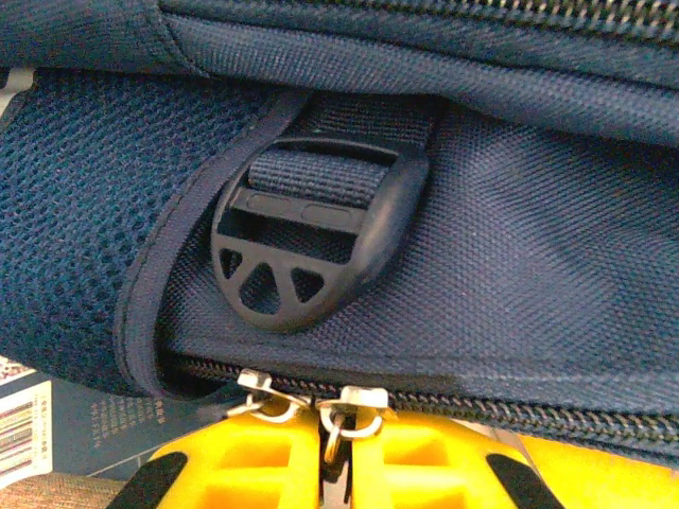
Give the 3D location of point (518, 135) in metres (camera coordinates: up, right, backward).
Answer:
(0.022, 0.033, -0.073)

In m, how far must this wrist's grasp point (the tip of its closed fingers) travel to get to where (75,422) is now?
0.107

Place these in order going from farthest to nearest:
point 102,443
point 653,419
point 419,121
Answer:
point 102,443, point 419,121, point 653,419

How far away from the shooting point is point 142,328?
0.237 feet

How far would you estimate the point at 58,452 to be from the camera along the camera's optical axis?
5.55 inches

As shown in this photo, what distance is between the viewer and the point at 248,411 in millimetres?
77

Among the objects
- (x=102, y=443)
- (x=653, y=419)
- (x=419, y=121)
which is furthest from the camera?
(x=102, y=443)

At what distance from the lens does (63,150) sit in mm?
95

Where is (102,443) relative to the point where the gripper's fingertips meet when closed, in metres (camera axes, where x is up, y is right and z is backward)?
(-0.029, -0.079, -0.046)

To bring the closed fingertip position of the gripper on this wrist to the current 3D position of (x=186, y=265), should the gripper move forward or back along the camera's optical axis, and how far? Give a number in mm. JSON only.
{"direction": "back", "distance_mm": 18}

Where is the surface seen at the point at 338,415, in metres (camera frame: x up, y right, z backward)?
(-0.028, 0.001, -0.073)

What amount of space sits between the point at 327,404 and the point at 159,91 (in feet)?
0.251

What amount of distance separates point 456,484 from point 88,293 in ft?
0.242

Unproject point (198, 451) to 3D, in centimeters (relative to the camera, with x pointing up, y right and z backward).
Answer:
(-3.0, -2.1, -6.4)

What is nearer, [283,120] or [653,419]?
[653,419]

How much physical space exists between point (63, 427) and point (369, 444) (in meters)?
0.131

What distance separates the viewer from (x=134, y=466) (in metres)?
0.135

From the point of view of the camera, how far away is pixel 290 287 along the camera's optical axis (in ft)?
0.219

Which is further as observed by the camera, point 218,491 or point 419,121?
point 419,121

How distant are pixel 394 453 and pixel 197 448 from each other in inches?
1.28

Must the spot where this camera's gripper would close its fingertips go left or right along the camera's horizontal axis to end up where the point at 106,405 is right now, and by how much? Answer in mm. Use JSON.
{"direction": "left", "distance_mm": 81}

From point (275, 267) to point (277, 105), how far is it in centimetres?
3.7

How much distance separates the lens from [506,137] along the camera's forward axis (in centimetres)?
7.4

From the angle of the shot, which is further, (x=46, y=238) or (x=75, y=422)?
(x=75, y=422)

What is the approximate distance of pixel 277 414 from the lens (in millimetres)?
76

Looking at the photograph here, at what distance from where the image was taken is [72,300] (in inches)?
3.24

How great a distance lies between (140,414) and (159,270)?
0.312ft
